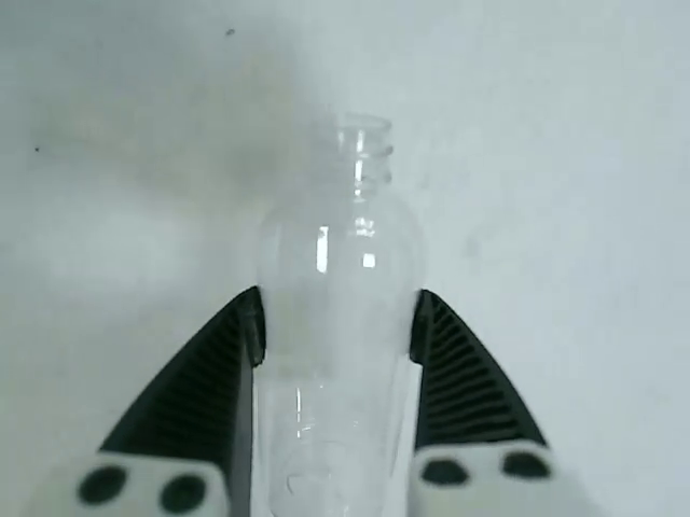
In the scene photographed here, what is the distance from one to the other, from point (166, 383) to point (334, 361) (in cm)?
7.1

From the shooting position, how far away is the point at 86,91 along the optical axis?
13.7 centimetres

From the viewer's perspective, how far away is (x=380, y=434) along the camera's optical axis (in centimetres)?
17.4

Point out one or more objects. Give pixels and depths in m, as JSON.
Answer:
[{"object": "open bottle", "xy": [340, 248], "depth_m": 0.153}]

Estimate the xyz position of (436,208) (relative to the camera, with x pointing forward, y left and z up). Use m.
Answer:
(0.162, -0.027, 0.017)

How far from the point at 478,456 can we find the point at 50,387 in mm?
154

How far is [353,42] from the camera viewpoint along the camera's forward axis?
141 mm

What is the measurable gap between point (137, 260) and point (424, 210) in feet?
0.31

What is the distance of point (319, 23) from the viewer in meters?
0.14

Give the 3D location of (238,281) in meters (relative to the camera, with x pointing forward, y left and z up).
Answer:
(0.163, 0.039, -0.008)

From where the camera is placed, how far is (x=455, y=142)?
155mm

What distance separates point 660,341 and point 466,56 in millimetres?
137

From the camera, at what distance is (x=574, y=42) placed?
5.89 inches

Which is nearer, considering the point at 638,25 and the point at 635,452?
the point at 638,25

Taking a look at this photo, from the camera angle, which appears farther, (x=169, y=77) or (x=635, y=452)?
(x=635, y=452)

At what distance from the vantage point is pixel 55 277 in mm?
155

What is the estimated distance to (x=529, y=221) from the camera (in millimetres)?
168
